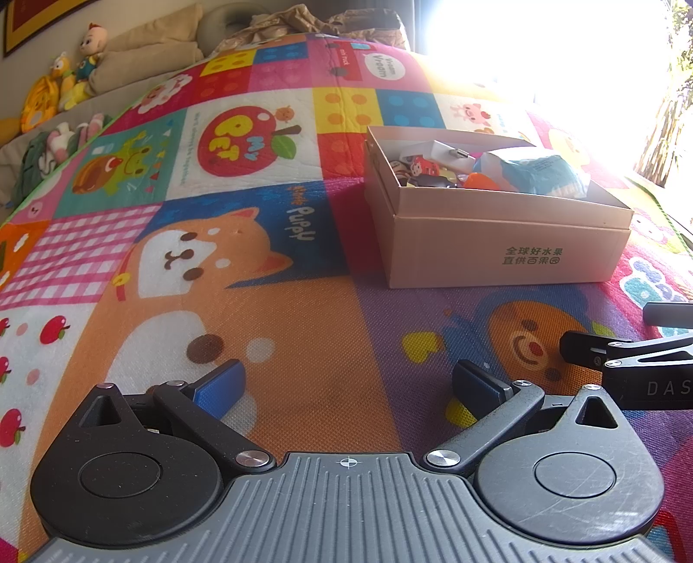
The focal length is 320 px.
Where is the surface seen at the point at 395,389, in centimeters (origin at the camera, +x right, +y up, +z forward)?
(2.2, -4.8, 14.8)

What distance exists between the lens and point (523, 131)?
464 millimetres

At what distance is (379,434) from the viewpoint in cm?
12.9

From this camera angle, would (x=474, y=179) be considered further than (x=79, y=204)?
No

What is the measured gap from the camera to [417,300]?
0.198 metres

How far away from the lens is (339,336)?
0.176 meters

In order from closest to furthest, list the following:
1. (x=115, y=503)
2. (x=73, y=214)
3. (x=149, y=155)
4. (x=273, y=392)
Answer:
(x=115, y=503) < (x=273, y=392) < (x=73, y=214) < (x=149, y=155)

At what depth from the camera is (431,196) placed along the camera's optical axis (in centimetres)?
16.8

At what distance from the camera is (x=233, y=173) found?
371 millimetres

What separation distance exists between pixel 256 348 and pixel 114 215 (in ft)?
1.019

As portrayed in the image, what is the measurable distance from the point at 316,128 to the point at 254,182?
12.5 cm

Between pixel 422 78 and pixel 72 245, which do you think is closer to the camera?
pixel 72 245

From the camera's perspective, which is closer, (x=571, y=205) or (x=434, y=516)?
(x=434, y=516)

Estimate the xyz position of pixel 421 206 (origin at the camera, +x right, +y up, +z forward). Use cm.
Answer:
(4.0, 4.4, 17.1)

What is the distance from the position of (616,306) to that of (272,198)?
338mm

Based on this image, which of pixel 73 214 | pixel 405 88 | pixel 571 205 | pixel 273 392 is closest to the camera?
pixel 273 392

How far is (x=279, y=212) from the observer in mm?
299

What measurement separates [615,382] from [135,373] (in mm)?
231

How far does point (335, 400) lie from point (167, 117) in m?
0.503

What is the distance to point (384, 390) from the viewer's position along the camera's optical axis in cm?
14.8

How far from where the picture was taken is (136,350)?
0.164 metres

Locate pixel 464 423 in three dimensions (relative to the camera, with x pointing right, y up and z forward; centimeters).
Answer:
(5.2, -6.1, 13.0)

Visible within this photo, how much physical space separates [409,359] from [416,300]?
47 mm
